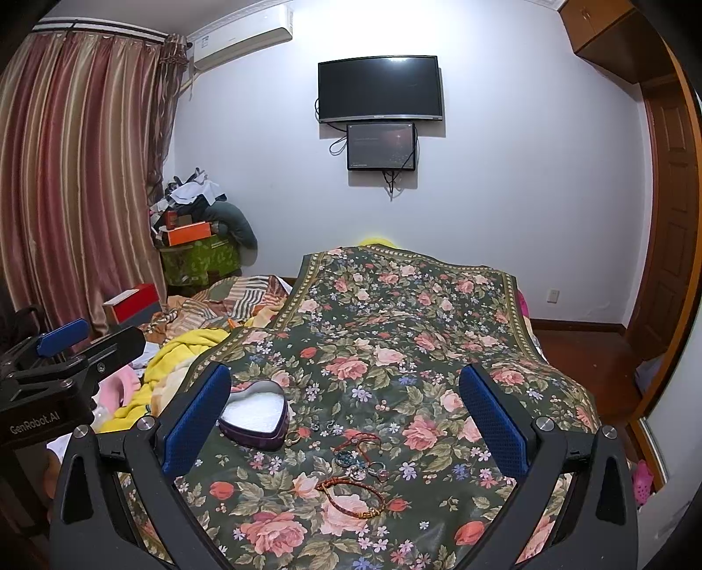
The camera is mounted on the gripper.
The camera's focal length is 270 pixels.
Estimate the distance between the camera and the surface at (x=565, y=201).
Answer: About 1.187 metres.
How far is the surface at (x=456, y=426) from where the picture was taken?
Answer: About 0.288 metres.
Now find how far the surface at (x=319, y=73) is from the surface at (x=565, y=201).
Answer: About 1.715 metres.
